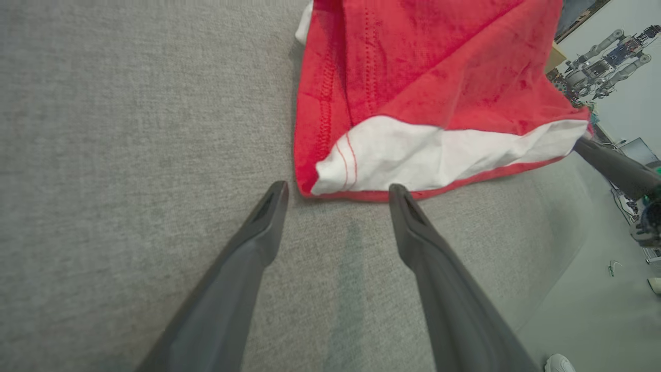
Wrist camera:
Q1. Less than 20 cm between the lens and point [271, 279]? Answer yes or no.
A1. Yes

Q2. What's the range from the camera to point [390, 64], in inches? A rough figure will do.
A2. 5 in

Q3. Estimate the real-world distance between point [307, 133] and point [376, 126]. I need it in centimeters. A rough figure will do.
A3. 3 cm

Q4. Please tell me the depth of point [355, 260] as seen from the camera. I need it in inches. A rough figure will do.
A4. 4 in

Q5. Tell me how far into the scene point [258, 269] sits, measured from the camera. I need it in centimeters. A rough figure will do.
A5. 8 cm

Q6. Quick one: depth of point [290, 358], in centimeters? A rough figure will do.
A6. 9 cm

